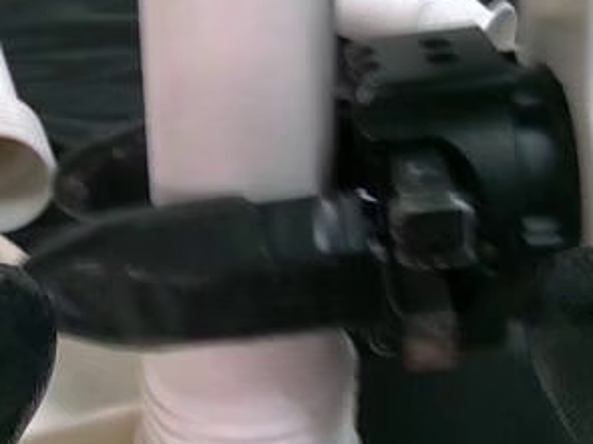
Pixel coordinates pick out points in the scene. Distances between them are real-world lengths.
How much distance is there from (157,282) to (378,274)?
1.44 inches

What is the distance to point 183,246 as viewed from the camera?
0.134 meters

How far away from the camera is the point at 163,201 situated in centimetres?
14.7

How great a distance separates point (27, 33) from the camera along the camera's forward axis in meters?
0.448

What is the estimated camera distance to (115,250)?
0.136 m

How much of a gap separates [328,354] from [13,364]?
0.301 ft

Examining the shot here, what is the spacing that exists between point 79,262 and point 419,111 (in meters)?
0.063

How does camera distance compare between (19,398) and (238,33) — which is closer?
(19,398)

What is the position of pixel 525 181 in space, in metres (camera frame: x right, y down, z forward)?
(0.037, -0.006, 0.138)

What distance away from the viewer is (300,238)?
134 mm

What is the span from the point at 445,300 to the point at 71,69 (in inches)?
12.75

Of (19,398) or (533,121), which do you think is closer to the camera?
(19,398)

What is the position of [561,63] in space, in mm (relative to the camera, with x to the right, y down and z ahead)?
(44, -26, 140)

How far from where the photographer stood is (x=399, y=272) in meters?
0.136

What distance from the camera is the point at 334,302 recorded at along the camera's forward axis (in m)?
0.138

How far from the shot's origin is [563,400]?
98 mm

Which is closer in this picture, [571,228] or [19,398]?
[19,398]

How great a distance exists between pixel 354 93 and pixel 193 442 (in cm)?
8.1

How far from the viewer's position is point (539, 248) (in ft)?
0.457

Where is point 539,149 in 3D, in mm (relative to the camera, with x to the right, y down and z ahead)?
(40, -12, 139)

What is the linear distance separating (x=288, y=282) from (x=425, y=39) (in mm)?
58
